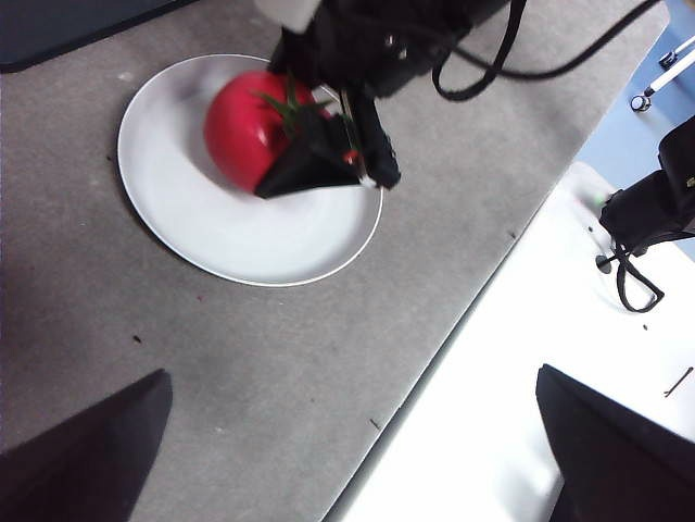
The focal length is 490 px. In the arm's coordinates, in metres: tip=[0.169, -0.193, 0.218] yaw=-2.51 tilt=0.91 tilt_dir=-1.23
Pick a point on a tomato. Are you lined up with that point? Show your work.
Tomato: pixel (241, 125)
Spot straight below the gripper: (240, 467)
Offset right in the image ≈ -0.030 m
Offset up in the image ≈ 0.186 m
Image right, in the arm's axes = (cos(yaw), sin(yaw)) = (cos(-2.51), sin(-2.51)) = (-0.807, -0.590)
Image up, in the arm's axes = (-sin(yaw), cos(yaw)) = (0.590, -0.807)
Move = offset right × image right + offset up × image up = -0.030 × (-0.807, -0.590) + 0.186 × (0.590, -0.807) = (0.134, -0.132) m
Target = tip + move = (0.169, -0.193) + (0.134, -0.132) = (0.303, -0.325) m
Distance to move = √(0.134² + (-0.132)²) = 0.188 m
Lined up (within 0.02 m)? 0.188 ≥ 0.02, so no
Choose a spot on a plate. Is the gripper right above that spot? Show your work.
Plate: pixel (239, 246)
Spot straight below the gripper: (240, 467)
Offset right in the image ≈ -0.017 m
Offset up in the image ≈ 0.138 m
Image right, in the arm's axes = (cos(yaw), sin(yaw)) = (cos(-2.51), sin(-2.51)) = (-0.807, -0.590)
Image up, in the arm's axes = (-sin(yaw), cos(yaw)) = (0.590, -0.807)
Move = offset right × image right + offset up × image up = -0.017 × (-0.807, -0.590) + 0.138 × (0.590, -0.807) = (0.095, -0.101) m
Target = tip + move = (0.169, -0.193) + (0.095, -0.101) = (0.264, -0.294) m
Distance to move = √(0.095² + (-0.101)²) = 0.139 m
Lined up (within 0.02 m)? 0.139 ≥ 0.02, so no
